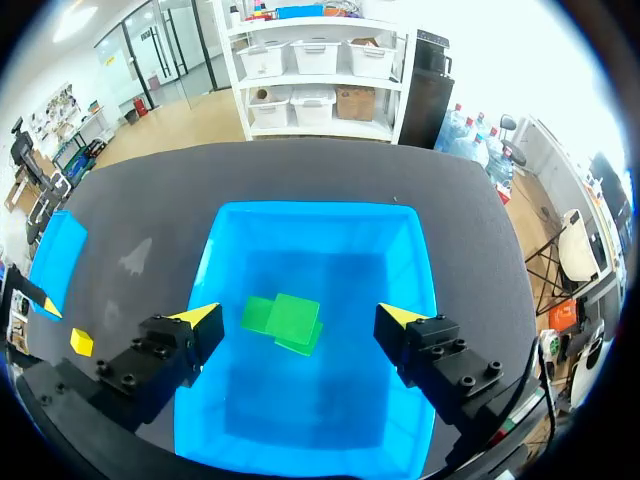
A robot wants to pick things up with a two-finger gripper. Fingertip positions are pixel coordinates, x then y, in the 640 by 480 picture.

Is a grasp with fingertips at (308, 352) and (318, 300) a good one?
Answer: Yes

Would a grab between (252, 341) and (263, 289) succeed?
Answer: Yes

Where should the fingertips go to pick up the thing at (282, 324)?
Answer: [[273, 287], [307, 356]]

